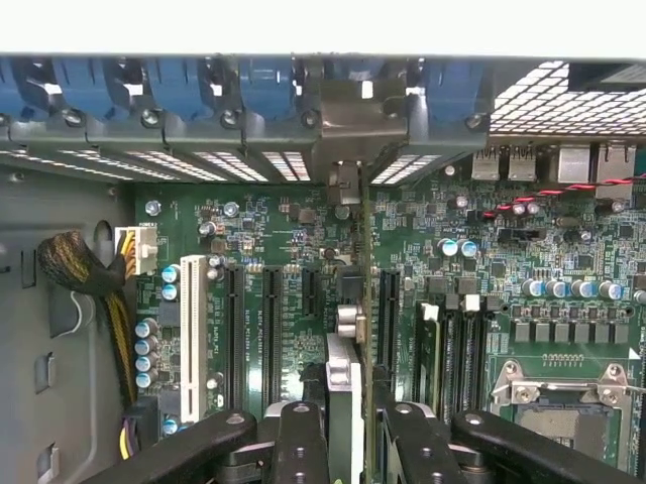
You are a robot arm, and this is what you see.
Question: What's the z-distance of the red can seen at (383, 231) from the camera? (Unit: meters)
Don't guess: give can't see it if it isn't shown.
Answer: can't see it

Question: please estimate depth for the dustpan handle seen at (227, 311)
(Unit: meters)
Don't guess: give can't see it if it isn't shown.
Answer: can't see it

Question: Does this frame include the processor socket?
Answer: Yes.

